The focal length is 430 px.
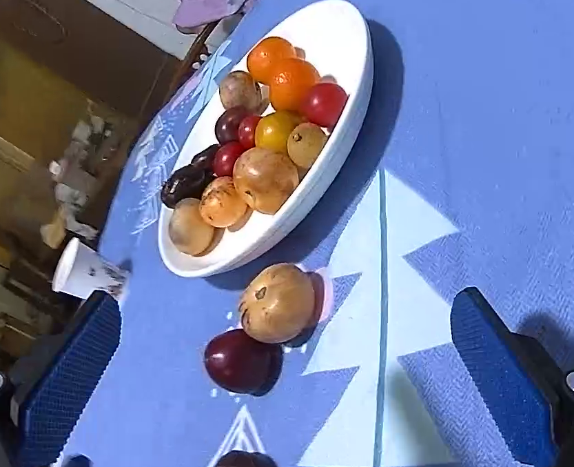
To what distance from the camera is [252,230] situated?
0.311 metres

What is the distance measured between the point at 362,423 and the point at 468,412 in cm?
5.4

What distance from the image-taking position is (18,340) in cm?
369.4

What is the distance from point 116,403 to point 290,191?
29.8 centimetres

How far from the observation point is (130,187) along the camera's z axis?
694mm

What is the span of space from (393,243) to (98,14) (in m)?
1.558

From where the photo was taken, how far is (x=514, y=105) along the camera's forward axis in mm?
182

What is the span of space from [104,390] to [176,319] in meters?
0.165

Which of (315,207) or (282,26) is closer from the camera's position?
(315,207)

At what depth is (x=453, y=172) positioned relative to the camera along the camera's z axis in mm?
200

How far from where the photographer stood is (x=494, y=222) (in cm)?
17.1

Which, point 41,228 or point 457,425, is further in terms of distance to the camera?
point 41,228

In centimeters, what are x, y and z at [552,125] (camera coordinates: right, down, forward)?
(12.1, -4.5, 16.1)

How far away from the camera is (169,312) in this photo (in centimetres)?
38.1

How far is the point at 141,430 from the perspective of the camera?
33.4cm

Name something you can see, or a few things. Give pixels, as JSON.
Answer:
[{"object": "white plate", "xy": [354, 50]}]

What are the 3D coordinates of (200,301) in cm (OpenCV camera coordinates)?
(-7.1, 5.7, 34.5)

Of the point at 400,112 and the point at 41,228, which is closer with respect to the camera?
the point at 400,112
